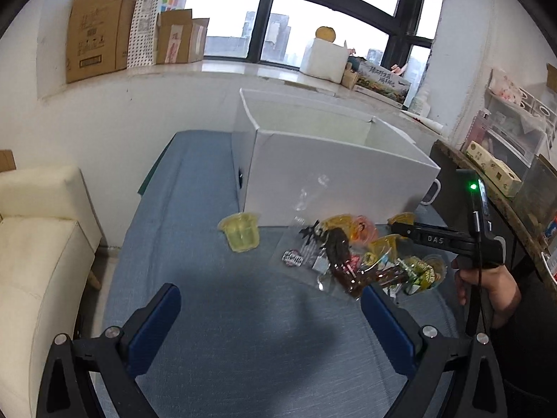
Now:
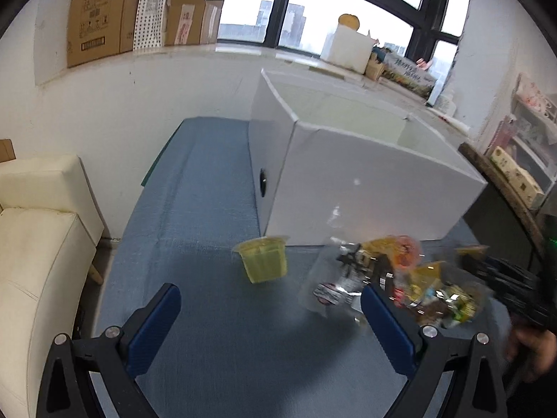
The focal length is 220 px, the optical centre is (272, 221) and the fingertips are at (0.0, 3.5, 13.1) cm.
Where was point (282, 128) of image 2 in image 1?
[251, 136]
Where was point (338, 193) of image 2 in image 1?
[302, 183]
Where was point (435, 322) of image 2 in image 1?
[396, 287]
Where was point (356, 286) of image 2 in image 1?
[316, 251]
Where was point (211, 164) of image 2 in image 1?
[200, 168]
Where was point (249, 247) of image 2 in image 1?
[230, 225]
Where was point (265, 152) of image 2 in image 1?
[241, 155]
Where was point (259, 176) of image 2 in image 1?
[238, 174]
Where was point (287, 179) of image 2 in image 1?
[255, 171]
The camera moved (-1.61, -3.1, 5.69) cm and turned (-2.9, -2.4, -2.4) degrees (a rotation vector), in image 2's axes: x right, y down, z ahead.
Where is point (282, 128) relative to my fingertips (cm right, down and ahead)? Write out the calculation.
Same point in image 1: (251, 136)
Lens distortion: too large to triangulate
Estimated depth: about 14.0 cm
Right of the camera: about 0.7 cm
Down from the camera: about -6.3 cm
Offset = (right, down, depth) - fingertips = (0.7, -6.3, 14.0) - (0.0, 3.5, 13.1) = (0.7, -9.8, 0.9) cm
Between the fingers? no
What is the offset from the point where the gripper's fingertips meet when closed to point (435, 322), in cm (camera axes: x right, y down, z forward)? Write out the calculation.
Same point in image 1: (396, 287)
Lens distortion: too large to triangulate
Estimated depth: about 15.9 cm
Right of the camera: about 16.7 cm
Down from the camera: about 10.3 cm
Offset = (right, down, depth) - fingertips = (16.7, 10.3, 15.9) - (0.0, 3.5, 13.1) = (16.7, 6.8, 2.8) cm
Between the fingers? no
